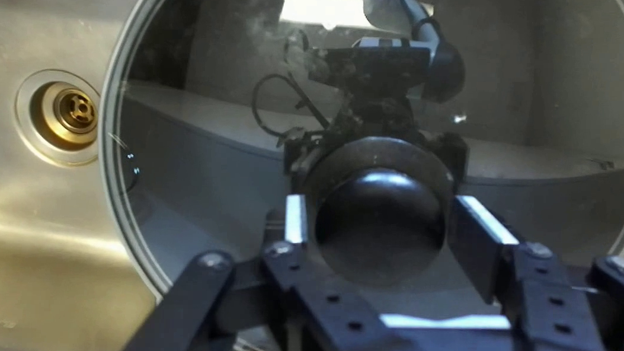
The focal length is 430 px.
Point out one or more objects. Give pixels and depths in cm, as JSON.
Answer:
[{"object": "round black knob", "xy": [379, 228], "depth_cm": 16.3}]

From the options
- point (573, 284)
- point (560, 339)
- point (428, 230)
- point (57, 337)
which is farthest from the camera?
point (57, 337)

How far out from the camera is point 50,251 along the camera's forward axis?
550 millimetres

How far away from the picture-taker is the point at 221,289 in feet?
0.343

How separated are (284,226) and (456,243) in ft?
0.222

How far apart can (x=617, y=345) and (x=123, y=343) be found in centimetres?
44.2

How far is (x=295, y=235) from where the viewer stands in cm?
13.3

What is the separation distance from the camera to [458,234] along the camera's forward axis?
164mm

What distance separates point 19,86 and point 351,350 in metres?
0.559

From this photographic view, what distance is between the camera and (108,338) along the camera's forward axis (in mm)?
446

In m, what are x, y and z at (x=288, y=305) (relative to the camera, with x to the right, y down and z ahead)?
(-0.006, 0.031, 0.104)

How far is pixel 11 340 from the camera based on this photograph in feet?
1.403

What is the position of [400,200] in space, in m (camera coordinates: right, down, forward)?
(0.033, 0.009, 0.162)

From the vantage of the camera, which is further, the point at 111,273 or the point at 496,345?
the point at 111,273

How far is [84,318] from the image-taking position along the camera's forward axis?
0.466 meters

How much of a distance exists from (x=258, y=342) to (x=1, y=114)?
492 millimetres

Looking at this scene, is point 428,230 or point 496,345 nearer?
point 496,345

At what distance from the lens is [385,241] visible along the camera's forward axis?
0.164m
